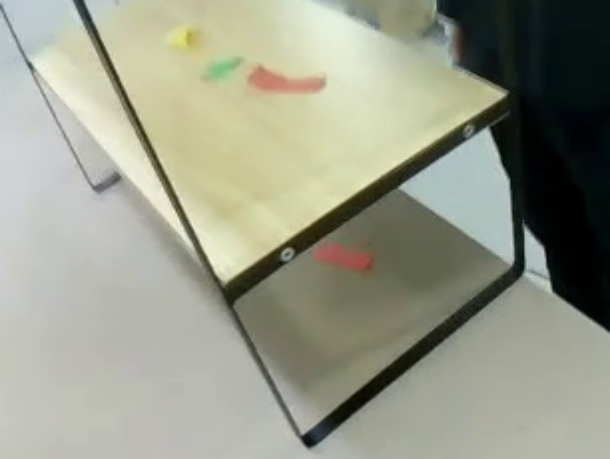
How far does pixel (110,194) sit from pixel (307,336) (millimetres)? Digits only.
307
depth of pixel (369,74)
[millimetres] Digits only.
463
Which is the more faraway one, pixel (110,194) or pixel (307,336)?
pixel (110,194)
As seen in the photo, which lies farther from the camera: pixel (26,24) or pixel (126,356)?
pixel (26,24)
